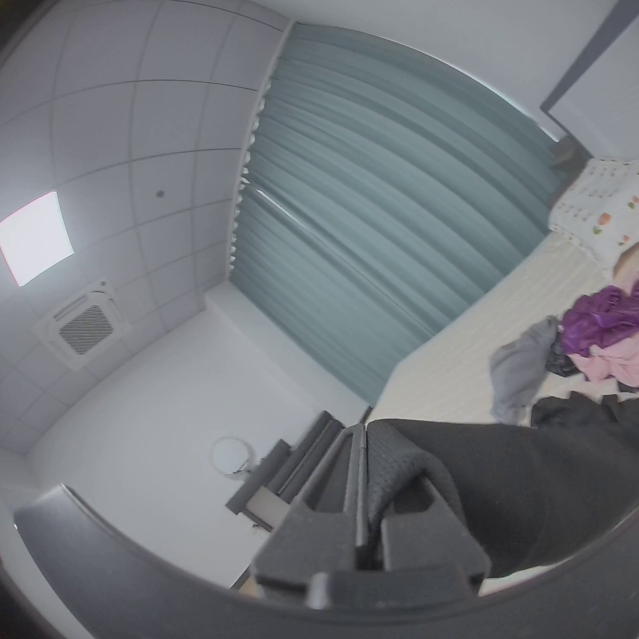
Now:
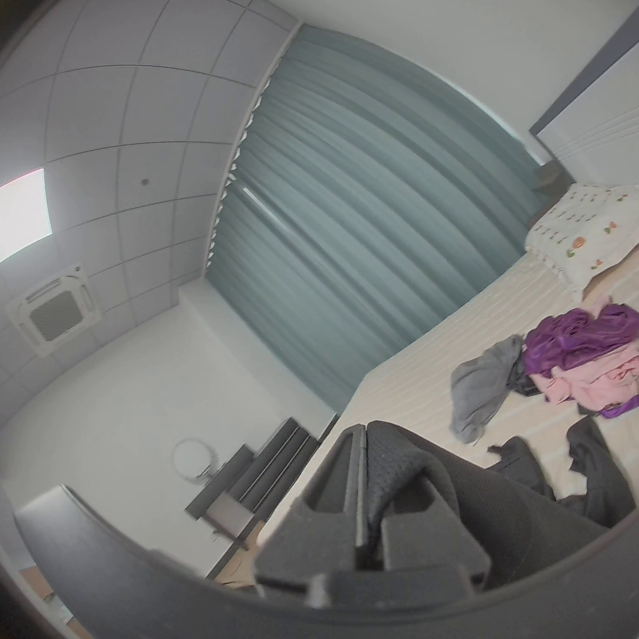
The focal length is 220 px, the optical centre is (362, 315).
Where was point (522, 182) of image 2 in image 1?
[539, 159]
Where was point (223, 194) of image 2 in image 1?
[238, 199]
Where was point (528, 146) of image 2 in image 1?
[540, 123]
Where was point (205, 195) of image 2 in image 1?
[221, 201]
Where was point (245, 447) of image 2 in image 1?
[281, 442]
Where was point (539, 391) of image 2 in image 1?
[578, 370]
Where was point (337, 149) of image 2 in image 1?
[349, 142]
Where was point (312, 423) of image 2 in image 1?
[346, 415]
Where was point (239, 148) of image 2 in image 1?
[248, 152]
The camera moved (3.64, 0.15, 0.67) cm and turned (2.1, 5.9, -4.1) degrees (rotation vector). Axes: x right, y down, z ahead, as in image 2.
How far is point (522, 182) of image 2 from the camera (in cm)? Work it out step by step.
In image 1: (539, 159)
Lens distortion: too large to triangulate
Depth ≈ 107.0 cm
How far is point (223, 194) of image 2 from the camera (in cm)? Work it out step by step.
In image 1: (238, 199)
Lens distortion: too large to triangulate
Depth ≈ 206.6 cm
